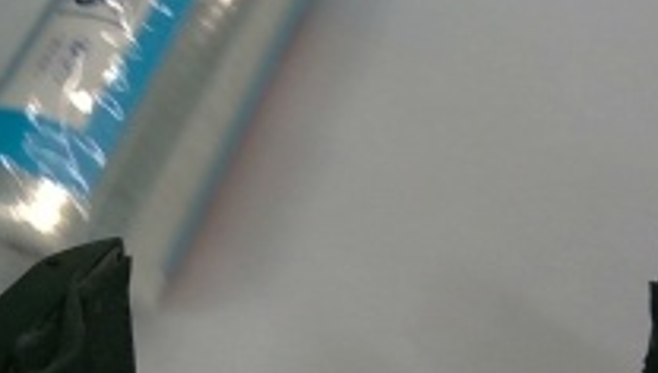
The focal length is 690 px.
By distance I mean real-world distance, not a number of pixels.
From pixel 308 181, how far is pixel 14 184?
0.267 feet

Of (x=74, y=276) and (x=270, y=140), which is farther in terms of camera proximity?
(x=270, y=140)

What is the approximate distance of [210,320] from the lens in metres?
0.191

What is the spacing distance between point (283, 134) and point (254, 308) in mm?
56

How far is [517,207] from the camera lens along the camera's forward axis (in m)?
0.195

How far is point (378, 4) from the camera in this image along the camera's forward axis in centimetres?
23.4

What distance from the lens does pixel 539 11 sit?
0.225 meters

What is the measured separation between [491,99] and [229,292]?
98mm

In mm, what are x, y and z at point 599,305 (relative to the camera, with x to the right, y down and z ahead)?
(71, 31, 179)

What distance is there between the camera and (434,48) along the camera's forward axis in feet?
0.733

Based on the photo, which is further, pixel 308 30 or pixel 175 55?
pixel 308 30

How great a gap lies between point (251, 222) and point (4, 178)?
0.224 feet

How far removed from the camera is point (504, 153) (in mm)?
203

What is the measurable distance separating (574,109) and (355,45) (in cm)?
7.1

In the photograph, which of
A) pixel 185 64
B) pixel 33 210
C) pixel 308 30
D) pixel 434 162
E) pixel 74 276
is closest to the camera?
pixel 74 276

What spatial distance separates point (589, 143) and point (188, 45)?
117mm

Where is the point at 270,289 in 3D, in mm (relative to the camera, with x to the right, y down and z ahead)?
(-16, 29, 193)

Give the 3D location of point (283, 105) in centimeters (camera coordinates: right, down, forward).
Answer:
(-1.4, -2.5, 22.0)

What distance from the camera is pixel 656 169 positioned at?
195mm

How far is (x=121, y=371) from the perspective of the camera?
0.091 meters

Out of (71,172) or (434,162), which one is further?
(434,162)

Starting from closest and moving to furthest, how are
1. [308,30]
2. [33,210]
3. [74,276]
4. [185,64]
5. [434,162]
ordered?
[74,276] < [33,210] < [185,64] < [434,162] < [308,30]

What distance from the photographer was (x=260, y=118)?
220mm
